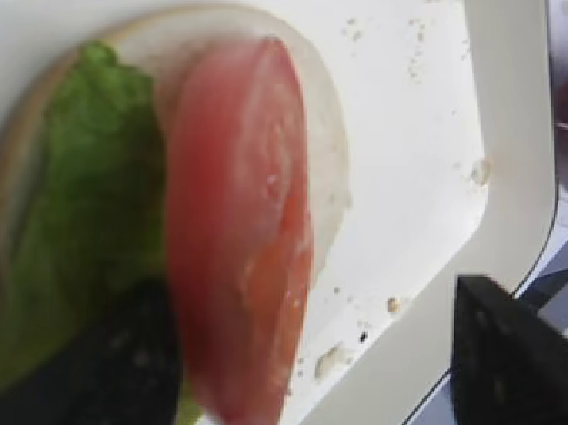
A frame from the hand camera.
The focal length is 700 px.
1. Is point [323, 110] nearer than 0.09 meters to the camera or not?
No
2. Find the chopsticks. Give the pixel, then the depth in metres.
Not in the image
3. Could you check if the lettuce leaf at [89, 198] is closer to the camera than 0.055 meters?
No
